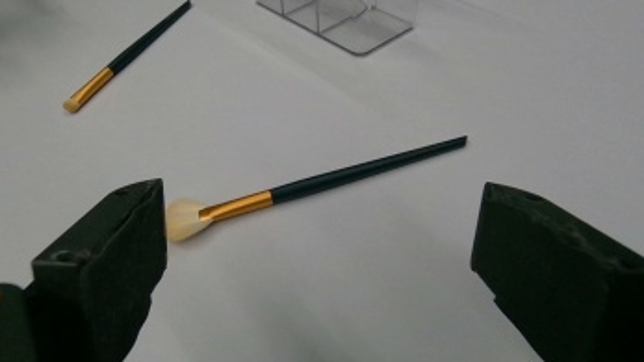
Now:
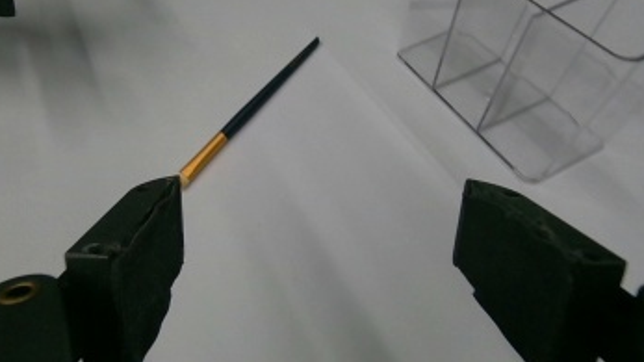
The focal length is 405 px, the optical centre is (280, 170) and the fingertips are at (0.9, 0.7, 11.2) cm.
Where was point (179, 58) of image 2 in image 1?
[67, 33]
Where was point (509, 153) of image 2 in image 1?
[344, 42]
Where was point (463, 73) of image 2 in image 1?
[306, 3]
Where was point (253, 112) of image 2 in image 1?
[138, 52]
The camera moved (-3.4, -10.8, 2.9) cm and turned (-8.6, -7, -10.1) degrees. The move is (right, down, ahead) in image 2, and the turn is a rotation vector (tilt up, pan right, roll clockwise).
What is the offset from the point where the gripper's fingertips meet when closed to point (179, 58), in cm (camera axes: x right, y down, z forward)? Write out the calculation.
Same point in image 1: (67, 33)
Lens distortion: small
Corrected for the turn = (67, 33) rotated by (8.6, 7, 10.1) degrees = (147, -62)
Shift in y = -62 - 58 = -120 px
Pixels from centre = -62 - 170 = -232 px
Depth = (focal length * move down - pixels from centre * move ahead) / shift = (405 * (-10.8) - (-232) * 2.9) / (-120) = (-4374 - (-672.8)) / (-120) = -3701.2 / (-120) = 30.8 cm
Right of the camera = (x - centre x) * depth / focal length = (179 - 280) * 30.8 / 405 = -7.7 cm
Down from the camera = (y - centre y) * depth / focal length = (58 - 170) * 30.8 / 405 = -8.5 cm
From the fingertips = (right, down, depth) - fingertips = (-7.7, -8.5, 30.8) - (0.9, 0.7, 11.2) = (-8.6, -9.2, 19.6) cm
Between the fingers? no
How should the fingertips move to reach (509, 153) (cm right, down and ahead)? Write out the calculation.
Same point in image 1: (344, 42)
Lens distortion: small
Corrected for the turn = (344, 42) rotated by (8.6, 7, 10.1) degrees = (431, -14)
Shift in y = -14 - 153 = -167 px
Pixels from centre = -14 - 170 = -184 px
Depth = (focal length * move down - pixels from centre * move ahead) / shift = (405 * (-10.8) - (-184) * 2.9) / (-167) = (-4374 - (-533.6)) / (-167) = -3840.4 / (-167) = 23.0 cm
Right of the camera = (x - centre x) * depth / focal length = (509 - 280) * 23.0 / 405 = 13.0 cm
Down from the camera = (y - centre y) * depth / focal length = (153 - 170) * 23.0 / 405 = -1.0 cm
From the fingertips = (right, down, depth) - fingertips = (13.0, -1.0, 23.0) - (0.9, 0.7, 11.2) = (12.1, -1.7, 11.8) cm
Between the fingers? no
